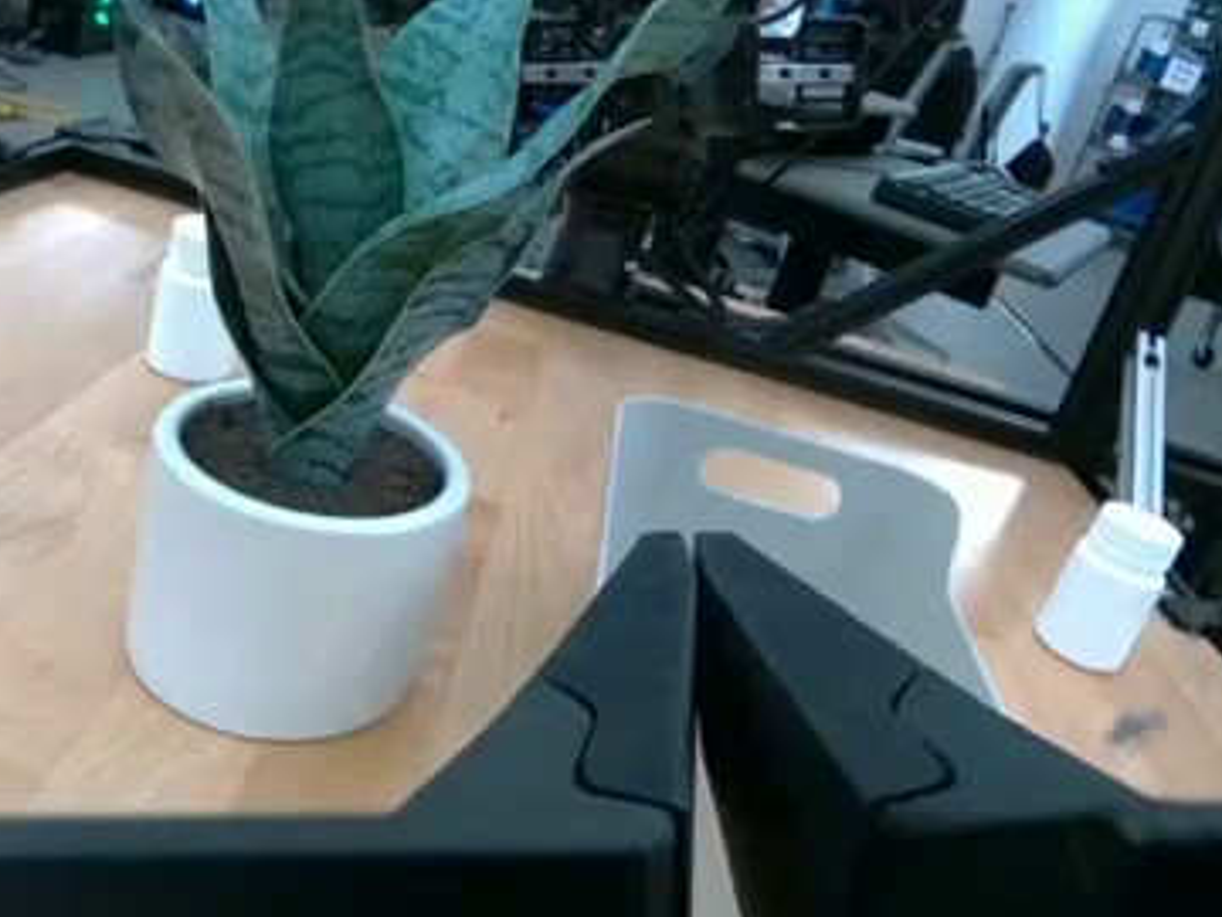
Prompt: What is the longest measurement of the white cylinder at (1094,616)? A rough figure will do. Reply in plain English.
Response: I'd say 8 centimeters.

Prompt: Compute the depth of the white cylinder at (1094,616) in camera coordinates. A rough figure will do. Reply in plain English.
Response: Roughly 50 centimeters from the viewpoint.

